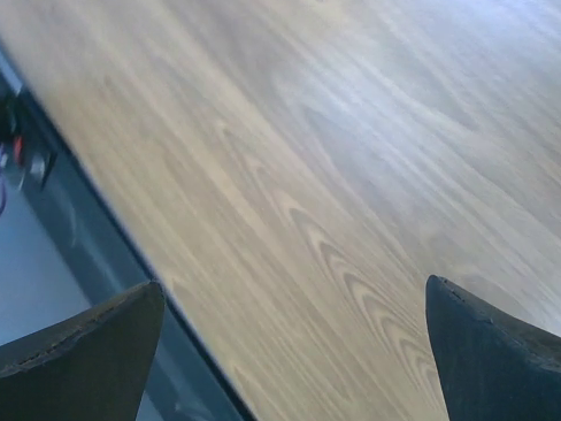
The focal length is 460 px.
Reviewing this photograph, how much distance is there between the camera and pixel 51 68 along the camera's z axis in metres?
0.54

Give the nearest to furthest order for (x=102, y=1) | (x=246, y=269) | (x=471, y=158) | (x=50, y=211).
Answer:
(x=471, y=158) < (x=246, y=269) < (x=102, y=1) < (x=50, y=211)

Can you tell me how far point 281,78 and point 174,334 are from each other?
288mm

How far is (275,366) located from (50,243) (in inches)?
15.12

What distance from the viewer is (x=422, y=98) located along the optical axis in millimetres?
271

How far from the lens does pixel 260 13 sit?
335 millimetres

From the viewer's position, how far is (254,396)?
0.42m

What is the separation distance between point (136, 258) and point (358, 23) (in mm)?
339

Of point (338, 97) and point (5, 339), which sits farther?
point (5, 339)

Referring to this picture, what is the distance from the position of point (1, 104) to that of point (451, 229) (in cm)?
56.5

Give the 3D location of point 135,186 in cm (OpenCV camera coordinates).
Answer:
(-14.8, -2.4, 47.4)

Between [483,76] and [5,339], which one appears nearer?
[483,76]

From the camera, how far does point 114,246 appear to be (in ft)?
1.70

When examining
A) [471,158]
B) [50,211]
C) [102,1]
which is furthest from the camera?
[50,211]

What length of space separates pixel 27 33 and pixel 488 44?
1.727ft

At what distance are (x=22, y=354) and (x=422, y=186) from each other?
0.24 metres

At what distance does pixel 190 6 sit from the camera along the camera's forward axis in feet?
1.24

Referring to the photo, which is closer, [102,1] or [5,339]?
[102,1]

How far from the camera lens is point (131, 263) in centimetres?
50.3

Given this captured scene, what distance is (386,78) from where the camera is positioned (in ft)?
0.93

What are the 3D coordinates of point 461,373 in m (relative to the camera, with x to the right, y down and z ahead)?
(0.046, 0.041, 0.110)

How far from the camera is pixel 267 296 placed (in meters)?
0.38

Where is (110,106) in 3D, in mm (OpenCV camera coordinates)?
(-171, -105, 475)
